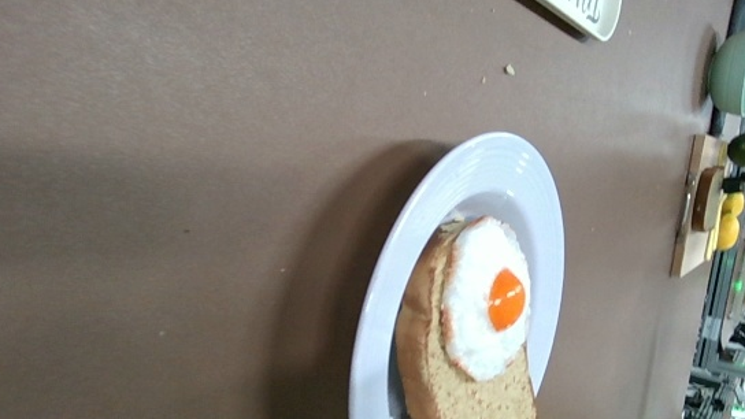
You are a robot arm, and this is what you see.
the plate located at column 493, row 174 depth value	28.0 centimeters
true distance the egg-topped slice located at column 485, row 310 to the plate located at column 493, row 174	7.2 centimeters
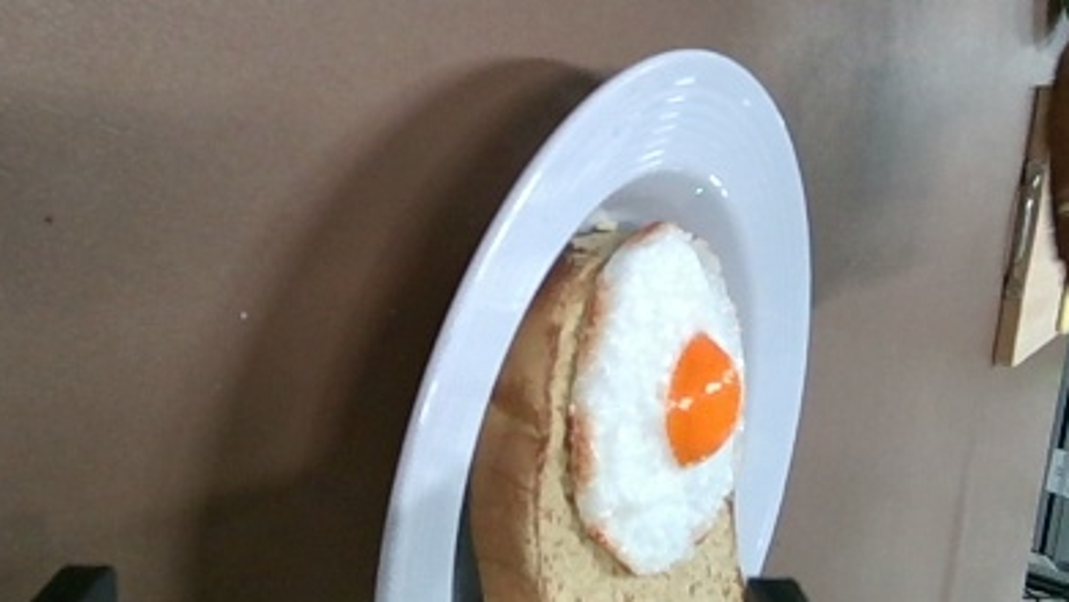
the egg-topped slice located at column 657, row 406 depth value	26.6 centimeters
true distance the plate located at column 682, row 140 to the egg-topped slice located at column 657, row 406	6.7 centimeters
